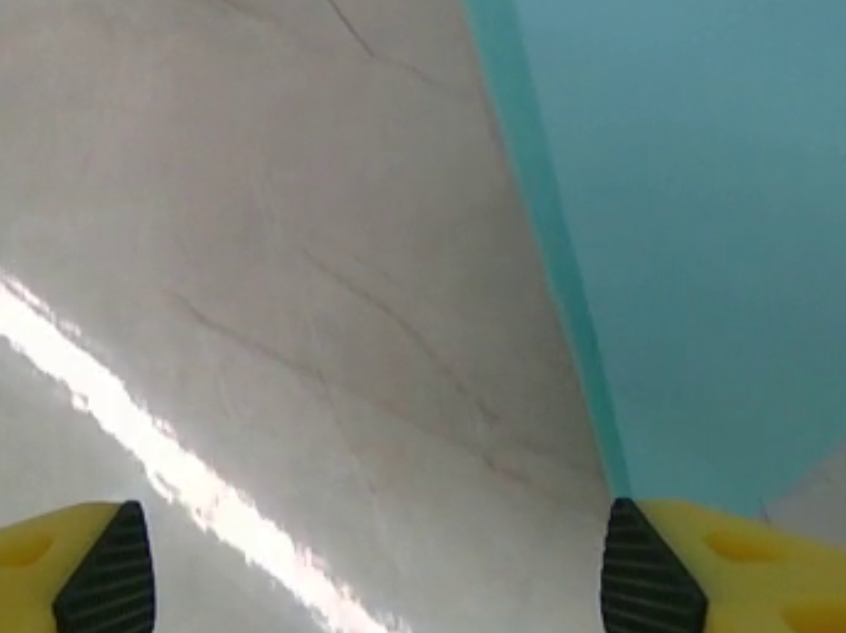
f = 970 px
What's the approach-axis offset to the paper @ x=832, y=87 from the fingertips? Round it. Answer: ~2 in.
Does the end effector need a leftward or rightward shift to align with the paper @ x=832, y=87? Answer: Right.
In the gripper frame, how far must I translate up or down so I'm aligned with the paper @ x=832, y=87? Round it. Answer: 1 in up.
